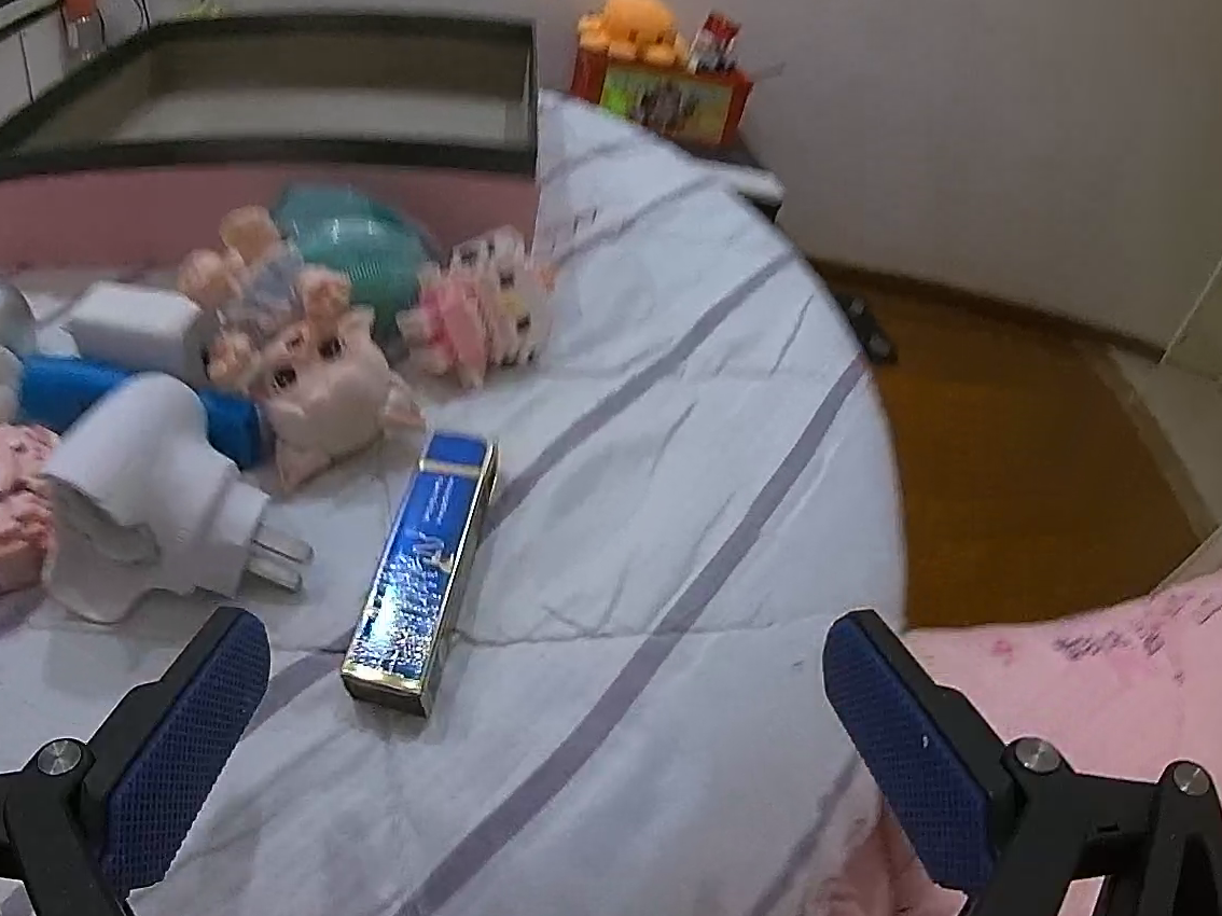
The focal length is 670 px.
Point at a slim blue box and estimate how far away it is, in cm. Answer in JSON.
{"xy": [396, 655], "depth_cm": 14.2}
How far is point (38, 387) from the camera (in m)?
0.172
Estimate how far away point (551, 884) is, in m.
0.118
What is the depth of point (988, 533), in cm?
114.5
